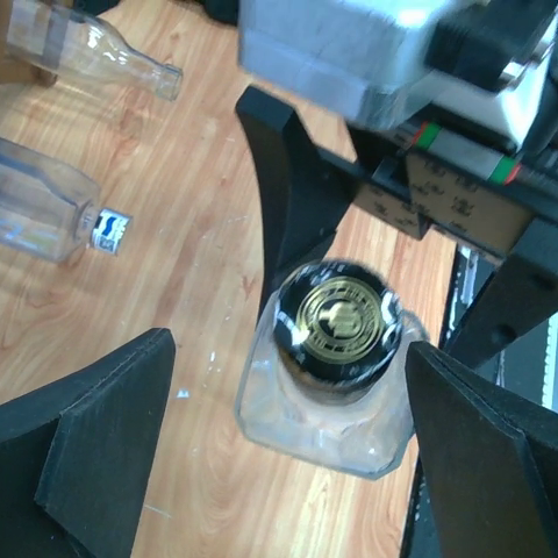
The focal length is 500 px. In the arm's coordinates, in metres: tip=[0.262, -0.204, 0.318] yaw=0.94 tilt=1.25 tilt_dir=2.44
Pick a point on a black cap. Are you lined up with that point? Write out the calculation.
Black cap: pixel (337, 313)
Going straight down, the gripper lands at: (287, 346)
Gap right in the picture: about 0.002 m
Gap up in the picture: about -0.004 m
Picture right, in the arm's axes = (cos(yaw), sin(yaw)) = (cos(0.94), sin(0.94)) = (0.590, 0.808)
Picture up, in the arm's axes = (-sin(yaw), cos(yaw)) = (-0.808, 0.590)
Move = gap right * picture right + gap up * picture up = 0.002 * (0.590, 0.808) + (-0.004) * (-0.808, 0.590) = (0.004, -0.001) m
New position = tip + move = (0.262, -0.204) + (0.004, -0.001) = (0.266, -0.205) m
Distance to move = sqrt(0.004^2 + (-0.001)^2) = 0.004 m
Lined up (within 0.02 m)? 0.004 < 0.02, so yes
